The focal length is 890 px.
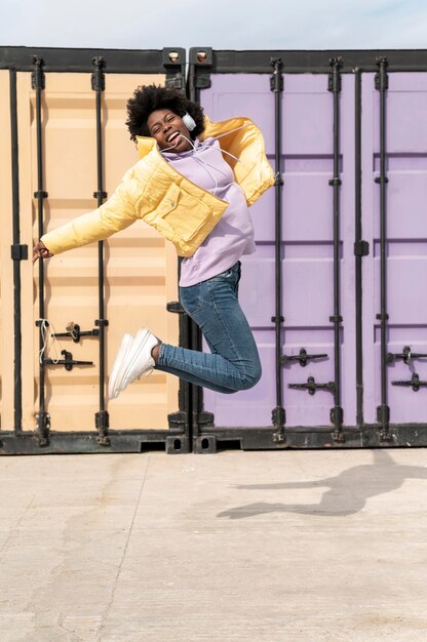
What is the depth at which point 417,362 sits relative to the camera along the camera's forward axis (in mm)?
7367

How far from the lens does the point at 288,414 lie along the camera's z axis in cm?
731

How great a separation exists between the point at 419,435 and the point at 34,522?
11.6ft

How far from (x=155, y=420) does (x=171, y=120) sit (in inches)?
137

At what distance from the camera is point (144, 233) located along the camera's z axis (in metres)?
7.19

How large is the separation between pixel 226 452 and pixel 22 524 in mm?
2515

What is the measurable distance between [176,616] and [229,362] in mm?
1314

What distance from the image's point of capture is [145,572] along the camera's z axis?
4.18m

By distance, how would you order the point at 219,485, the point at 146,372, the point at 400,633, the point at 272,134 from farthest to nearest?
the point at 272,134, the point at 219,485, the point at 146,372, the point at 400,633

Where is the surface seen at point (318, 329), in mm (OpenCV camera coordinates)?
(860, 71, 7309)

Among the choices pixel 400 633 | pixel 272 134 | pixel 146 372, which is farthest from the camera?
pixel 272 134

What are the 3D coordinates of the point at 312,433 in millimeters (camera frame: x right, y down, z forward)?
(813, 922, 7332)

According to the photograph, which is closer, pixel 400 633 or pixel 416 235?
pixel 400 633

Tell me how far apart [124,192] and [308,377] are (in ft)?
11.5

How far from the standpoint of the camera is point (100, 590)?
396 cm

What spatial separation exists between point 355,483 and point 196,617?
2.67m

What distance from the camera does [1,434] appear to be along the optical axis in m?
7.27

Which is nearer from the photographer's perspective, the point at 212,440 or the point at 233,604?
the point at 233,604

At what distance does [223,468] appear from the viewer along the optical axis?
6707 mm

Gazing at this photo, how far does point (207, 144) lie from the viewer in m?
4.39

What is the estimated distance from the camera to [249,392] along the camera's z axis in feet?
23.9

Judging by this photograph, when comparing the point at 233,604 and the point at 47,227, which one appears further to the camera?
the point at 47,227

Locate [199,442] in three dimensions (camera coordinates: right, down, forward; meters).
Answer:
(-0.11, 0.99, 7.29)
